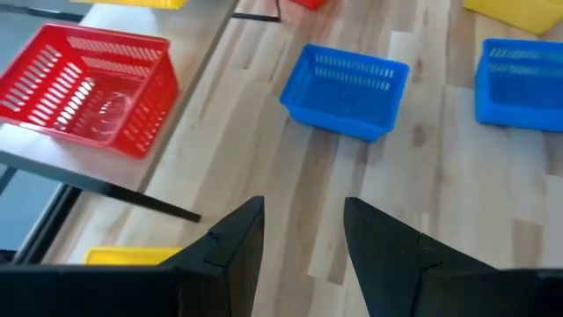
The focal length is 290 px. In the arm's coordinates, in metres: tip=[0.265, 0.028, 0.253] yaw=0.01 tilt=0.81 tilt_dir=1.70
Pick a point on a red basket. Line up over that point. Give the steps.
Red basket: at (89, 84)
Where the gripper would land: (320, 272)
Offset right in the image ≈ -0.251 m
Offset up in the image ≈ 0.193 m
Image right, in the arm's axes = (cos(yaw), sin(yaw)) = (cos(0.01), sin(0.01)) = (1.000, 0.010)
Image up, in the arm's axes = (-sin(yaw), cos(yaw)) = (-0.010, 1.000)
Move = offset right × image right + offset up × image up = -0.251 × (1.000, 0.010) + 0.193 × (-0.010, 1.000) = (-0.253, 0.190) m
New position = tip + move = (0.265, 0.028) + (-0.253, 0.190) = (0.012, 0.218) m
Distance to move = √((-0.253)² + 0.190²) = 0.316 m
Lined up to begin with (within 0.02 m)? 0.316 ≥ 0.02, so no
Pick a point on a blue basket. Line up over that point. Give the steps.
Blue basket: at (345, 87)
Where the gripper would land: (320, 272)
Offset right in the image ≈ 0.057 m
Offset up in the image ≈ 0.278 m
Image right, in the arm's axes = (cos(yaw), sin(yaw)) = (cos(0.01), sin(0.01)) = (1.000, 0.010)
Image up, in the arm's axes = (-sin(yaw), cos(yaw)) = (-0.010, 1.000)
Move = offset right × image right + offset up × image up = 0.057 × (1.000, 0.010) + 0.278 × (-0.010, 1.000) = (0.054, 0.279) m
New position = tip + move = (0.265, 0.028) + (0.054, 0.279) = (0.319, 0.307) m
Distance to move = √(0.054² + 0.279²) = 0.284 m
Lined up to begin with (within 0.02 m)? 0.284 ≥ 0.02, so no
